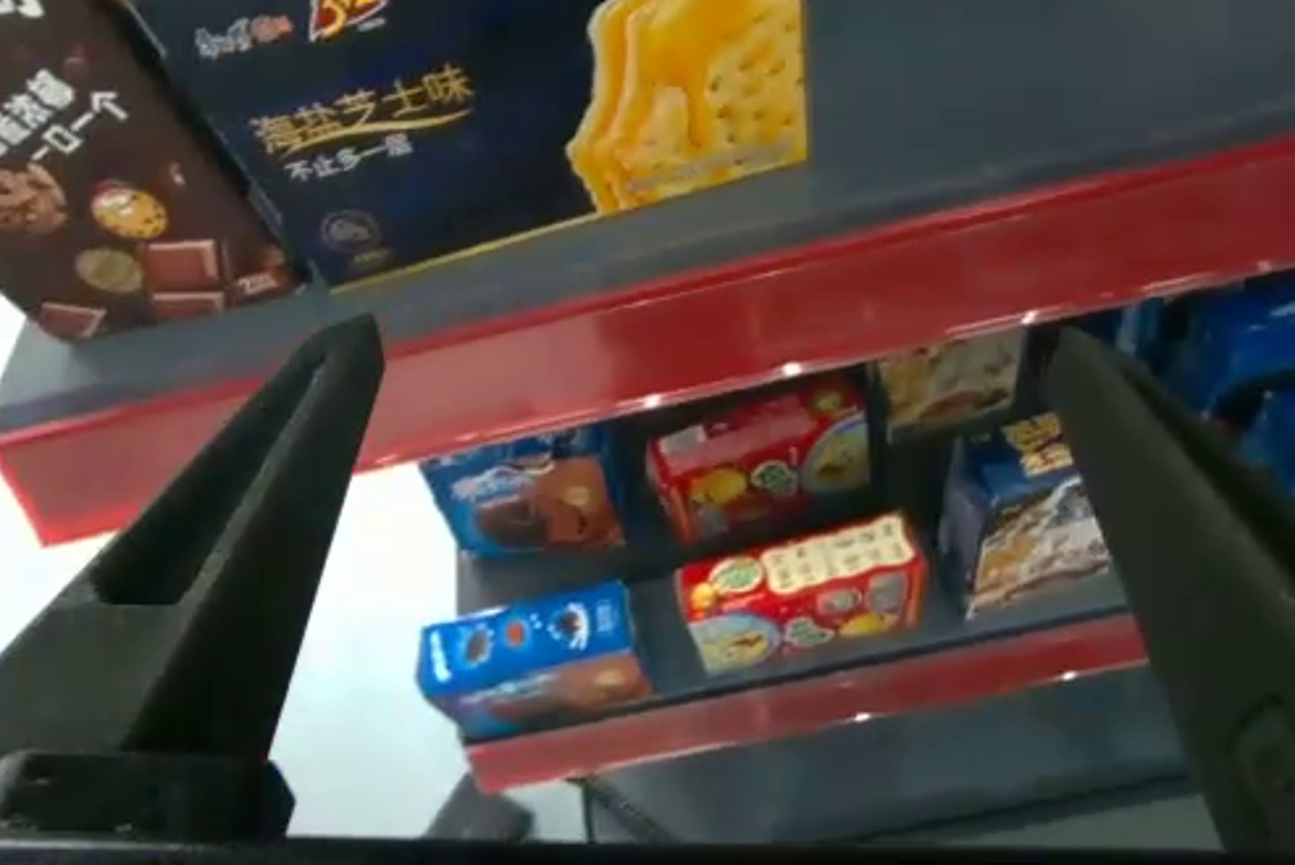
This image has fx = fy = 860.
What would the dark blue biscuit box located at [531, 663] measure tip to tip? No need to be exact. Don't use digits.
Fourteen centimetres.
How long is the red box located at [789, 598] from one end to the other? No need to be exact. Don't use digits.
Fifteen centimetres.
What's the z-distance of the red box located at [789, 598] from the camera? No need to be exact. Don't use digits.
Fifty-two centimetres.
